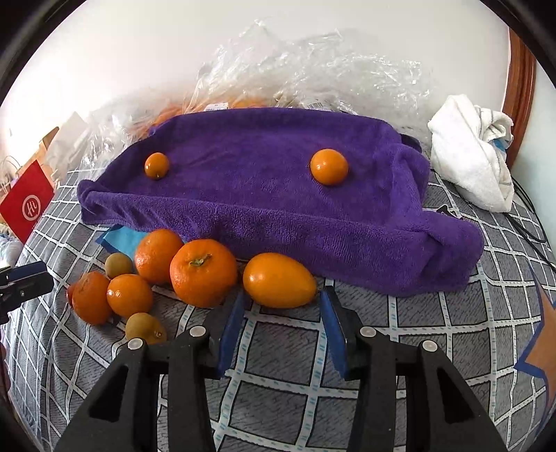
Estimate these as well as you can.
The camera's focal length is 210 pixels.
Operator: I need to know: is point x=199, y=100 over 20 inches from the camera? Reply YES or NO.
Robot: NO
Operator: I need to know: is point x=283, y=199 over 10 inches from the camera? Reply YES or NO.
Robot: NO
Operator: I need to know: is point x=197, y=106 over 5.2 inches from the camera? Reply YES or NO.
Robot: YES
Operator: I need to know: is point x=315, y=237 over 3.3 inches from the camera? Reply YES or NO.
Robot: YES
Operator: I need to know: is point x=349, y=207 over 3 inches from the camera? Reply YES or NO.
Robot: YES
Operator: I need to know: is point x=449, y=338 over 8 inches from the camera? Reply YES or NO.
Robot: NO
